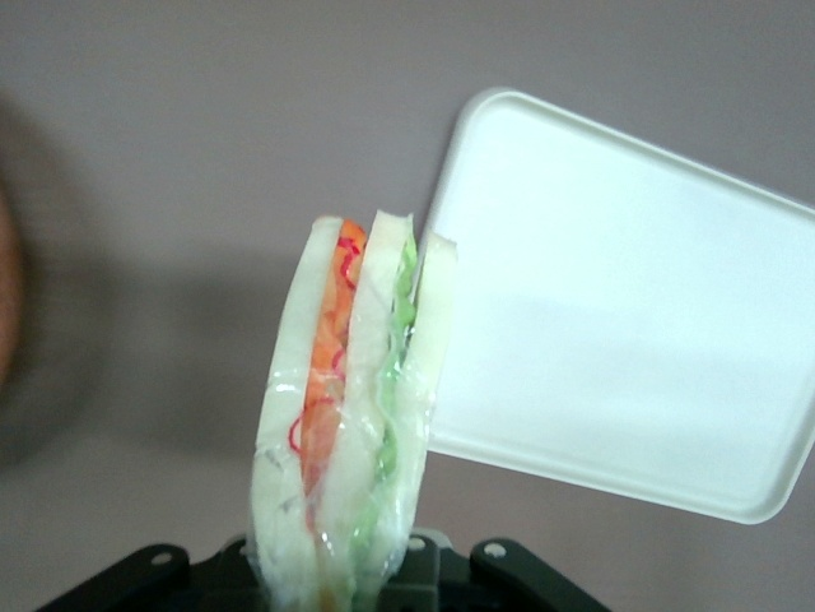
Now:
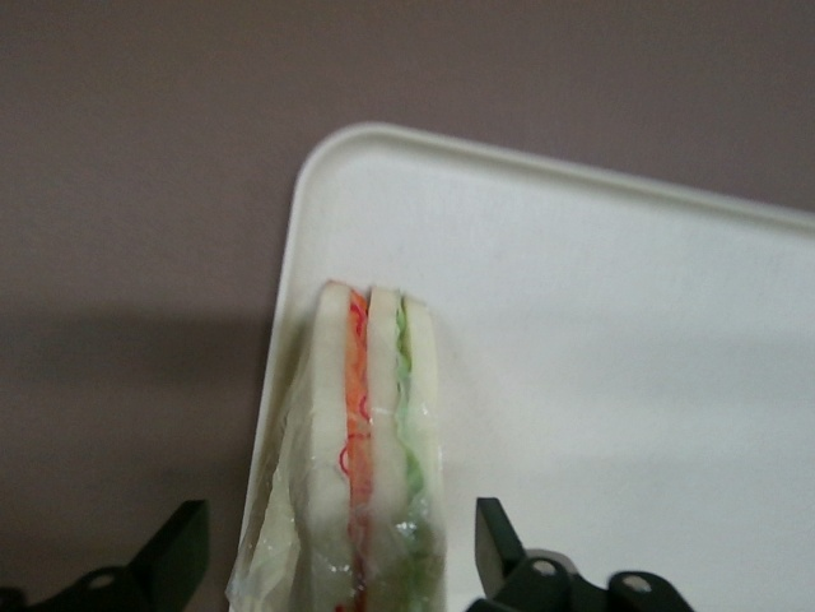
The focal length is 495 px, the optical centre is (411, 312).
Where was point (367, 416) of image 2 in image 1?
moved
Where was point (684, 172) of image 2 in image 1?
[692, 156]
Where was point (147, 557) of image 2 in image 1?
on the gripper
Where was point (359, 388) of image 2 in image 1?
moved
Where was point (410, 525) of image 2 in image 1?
moved
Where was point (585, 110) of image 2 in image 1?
[640, 107]
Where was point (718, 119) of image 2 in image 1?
[720, 125]
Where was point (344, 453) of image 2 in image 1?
moved
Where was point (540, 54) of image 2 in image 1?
[619, 66]
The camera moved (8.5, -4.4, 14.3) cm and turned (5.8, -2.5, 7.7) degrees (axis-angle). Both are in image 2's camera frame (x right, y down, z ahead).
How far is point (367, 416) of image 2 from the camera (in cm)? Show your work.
In image 1: it moved, so can't triangulate
Depth ≈ 16.3 cm
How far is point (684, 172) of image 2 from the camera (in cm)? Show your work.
In image 1: (692, 156)
Lens distortion: small
With the camera's turn undone = (692, 156) rotated by (-5.8, 2.5, -7.7) degrees = (692, 169)
Parallax in x = 692 - 684 = 8 px, too small to triangulate
Depth ≈ 23.7 cm
